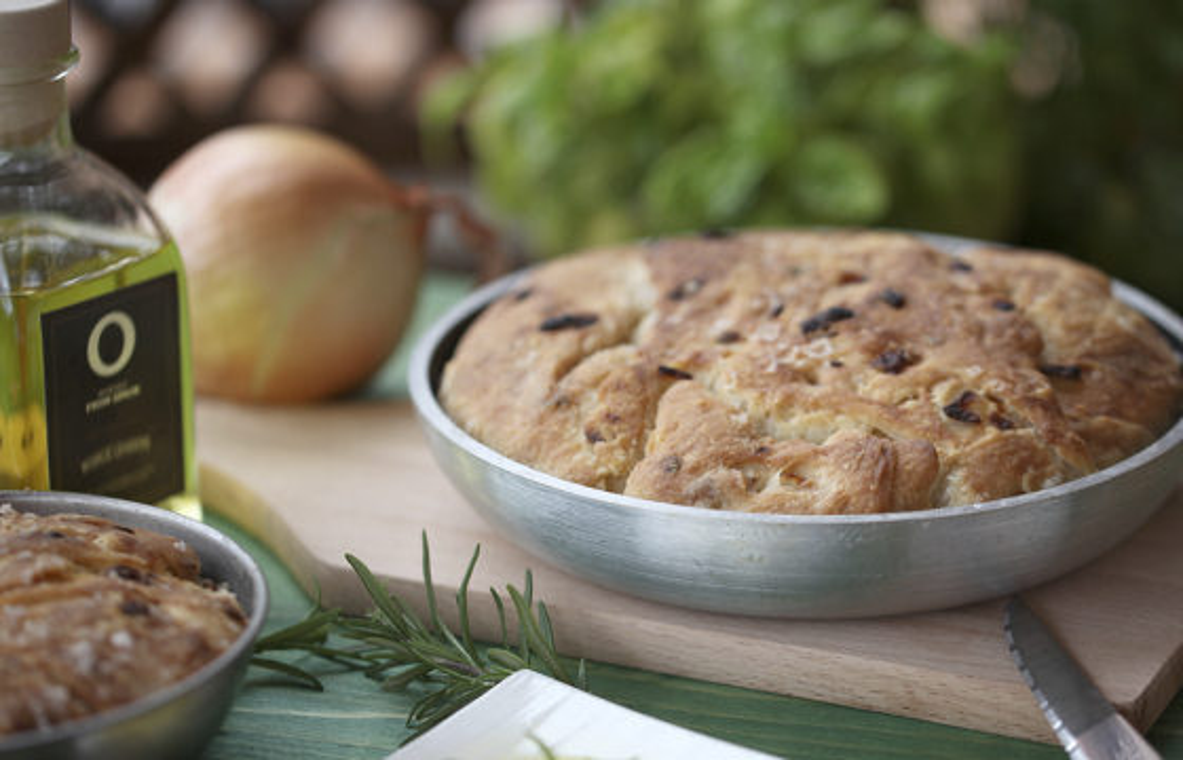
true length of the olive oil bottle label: 59mm
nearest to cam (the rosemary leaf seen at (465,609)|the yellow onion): the rosemary leaf
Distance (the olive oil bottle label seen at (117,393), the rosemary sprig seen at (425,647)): 122mm
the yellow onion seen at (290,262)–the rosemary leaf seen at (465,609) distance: 208mm
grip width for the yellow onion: 92mm
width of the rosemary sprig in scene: 56mm
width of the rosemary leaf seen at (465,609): 3mm
